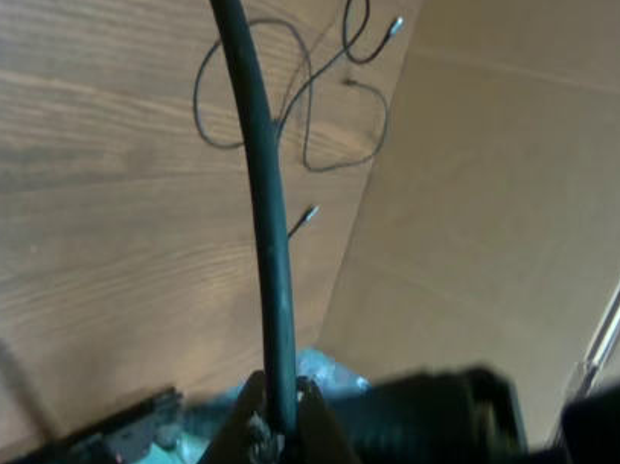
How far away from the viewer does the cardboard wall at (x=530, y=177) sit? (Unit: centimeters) 77.5
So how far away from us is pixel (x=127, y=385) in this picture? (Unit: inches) 22.4
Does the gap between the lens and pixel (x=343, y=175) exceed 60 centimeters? Yes
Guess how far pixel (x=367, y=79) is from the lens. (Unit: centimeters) 77.9
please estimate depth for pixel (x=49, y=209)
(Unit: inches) 16.0
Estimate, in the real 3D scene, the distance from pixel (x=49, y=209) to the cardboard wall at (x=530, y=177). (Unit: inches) 26.5
